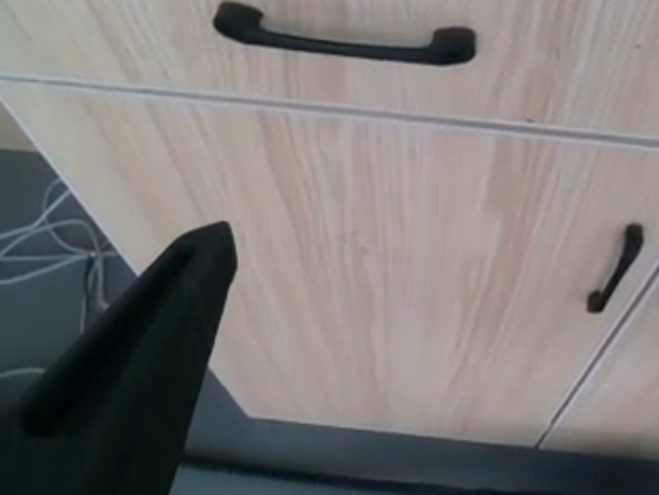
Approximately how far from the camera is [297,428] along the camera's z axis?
108.0 centimetres

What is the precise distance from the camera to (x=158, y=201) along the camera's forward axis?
0.535m

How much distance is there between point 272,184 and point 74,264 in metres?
0.817

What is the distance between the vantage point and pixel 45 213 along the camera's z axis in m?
1.265

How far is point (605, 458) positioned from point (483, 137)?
778mm

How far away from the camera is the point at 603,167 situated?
40.7 cm

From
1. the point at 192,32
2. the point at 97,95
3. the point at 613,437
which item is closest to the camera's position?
the point at 192,32

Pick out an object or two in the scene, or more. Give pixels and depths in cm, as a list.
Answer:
- black drawer handle (342, 47): 34.8 cm

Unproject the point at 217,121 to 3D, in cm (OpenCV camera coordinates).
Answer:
(-6.4, -7.5, 44.0)

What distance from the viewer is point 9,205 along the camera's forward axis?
1278 mm

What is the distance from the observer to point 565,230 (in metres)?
0.474

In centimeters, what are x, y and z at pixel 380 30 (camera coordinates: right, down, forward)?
(2.6, -10.6, 35.0)

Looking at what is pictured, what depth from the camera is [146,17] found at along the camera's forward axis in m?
0.377

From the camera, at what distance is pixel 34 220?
1260 millimetres

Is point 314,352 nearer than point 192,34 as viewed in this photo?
No

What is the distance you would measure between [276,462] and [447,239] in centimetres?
65.9

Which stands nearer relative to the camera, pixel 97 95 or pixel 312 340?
pixel 97 95

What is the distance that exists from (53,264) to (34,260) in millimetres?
31
